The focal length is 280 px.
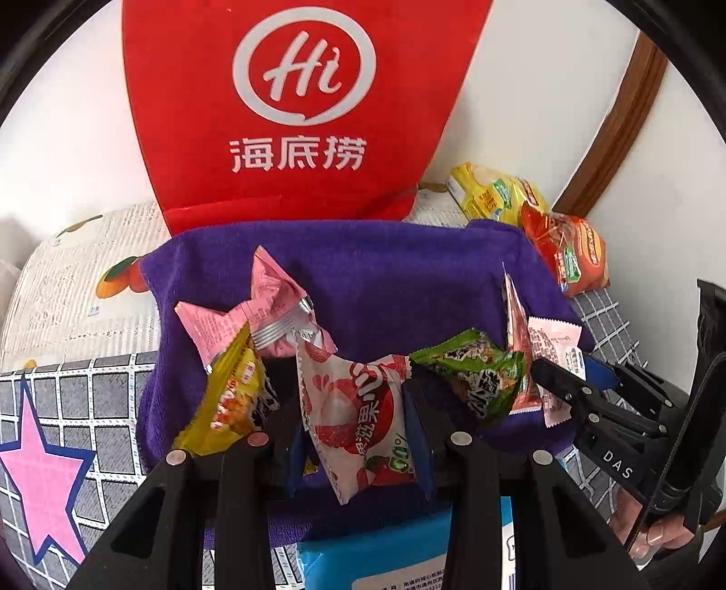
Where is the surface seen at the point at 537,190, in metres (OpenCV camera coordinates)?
(0.268, -0.188, 0.325)

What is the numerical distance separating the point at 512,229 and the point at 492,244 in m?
0.034

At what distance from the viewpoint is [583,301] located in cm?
28.8

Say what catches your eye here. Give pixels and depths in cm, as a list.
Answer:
- green packet (481, 377): 15.6 cm
- red paper bag (295, 109): 13.7 cm
- blue tissue pack (377, 554): 8.4 cm
- purple cloth (386, 272): 23.0 cm
- yellow packet (232, 395): 9.9 cm

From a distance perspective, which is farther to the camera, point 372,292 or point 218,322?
point 372,292

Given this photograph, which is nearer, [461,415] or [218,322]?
[218,322]

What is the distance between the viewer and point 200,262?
0.176 metres

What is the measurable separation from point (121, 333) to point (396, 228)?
24.5cm

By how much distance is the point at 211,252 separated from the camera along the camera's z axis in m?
0.181

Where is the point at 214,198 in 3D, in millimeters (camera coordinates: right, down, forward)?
(-110, -90, 181)

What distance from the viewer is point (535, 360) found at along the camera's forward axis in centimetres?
16.4

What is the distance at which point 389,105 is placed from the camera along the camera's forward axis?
0.481 ft

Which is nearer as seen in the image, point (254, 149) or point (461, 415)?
point (254, 149)

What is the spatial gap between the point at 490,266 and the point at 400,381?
19.3cm

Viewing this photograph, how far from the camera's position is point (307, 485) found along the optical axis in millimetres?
139

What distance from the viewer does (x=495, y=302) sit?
0.788 ft

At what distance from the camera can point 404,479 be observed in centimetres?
10.5

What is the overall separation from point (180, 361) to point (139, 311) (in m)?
0.087
